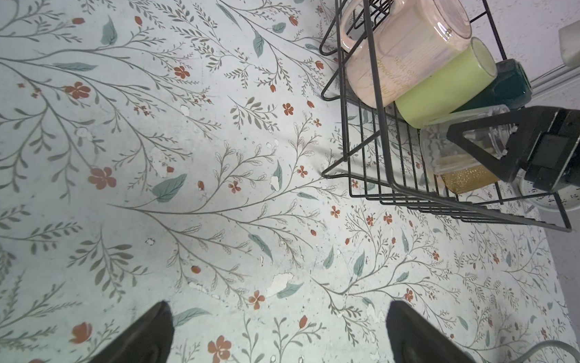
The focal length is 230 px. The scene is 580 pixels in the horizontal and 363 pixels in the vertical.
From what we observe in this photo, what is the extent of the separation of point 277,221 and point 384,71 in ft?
0.710

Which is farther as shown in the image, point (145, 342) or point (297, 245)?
point (297, 245)

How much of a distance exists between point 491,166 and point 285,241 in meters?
0.223

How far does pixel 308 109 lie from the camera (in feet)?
1.031

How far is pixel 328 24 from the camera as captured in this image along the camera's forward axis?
39.2cm

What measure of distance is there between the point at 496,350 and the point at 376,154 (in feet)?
1.111

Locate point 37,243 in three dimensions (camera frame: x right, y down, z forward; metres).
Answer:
(-0.177, 0.041, 0.155)

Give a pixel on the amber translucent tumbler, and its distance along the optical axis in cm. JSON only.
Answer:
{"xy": [468, 181], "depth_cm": 35.0}

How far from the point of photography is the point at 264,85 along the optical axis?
290 millimetres

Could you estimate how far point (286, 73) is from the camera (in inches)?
12.37

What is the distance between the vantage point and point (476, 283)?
0.386 m

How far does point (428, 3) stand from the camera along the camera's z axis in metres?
0.235

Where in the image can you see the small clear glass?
[443,140]

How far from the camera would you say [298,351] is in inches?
8.65

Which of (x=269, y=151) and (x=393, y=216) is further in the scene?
(x=393, y=216)

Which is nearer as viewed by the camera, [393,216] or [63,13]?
[63,13]

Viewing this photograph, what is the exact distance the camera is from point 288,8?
353mm

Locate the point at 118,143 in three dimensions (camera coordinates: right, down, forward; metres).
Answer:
(-0.149, -0.031, 0.196)

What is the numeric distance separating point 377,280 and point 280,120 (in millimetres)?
223
